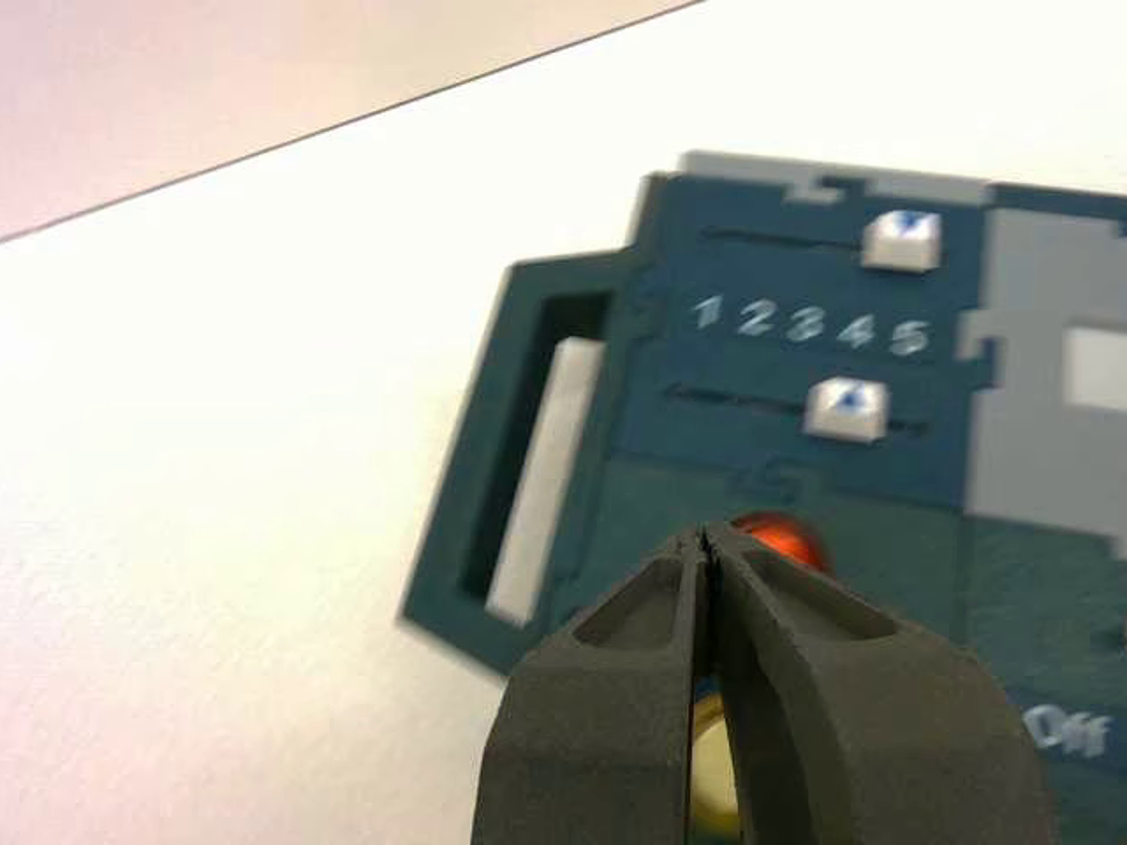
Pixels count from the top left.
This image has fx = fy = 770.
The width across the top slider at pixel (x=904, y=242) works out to 2.3 cm.
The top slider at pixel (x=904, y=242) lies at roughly 22.3 cm from the camera.
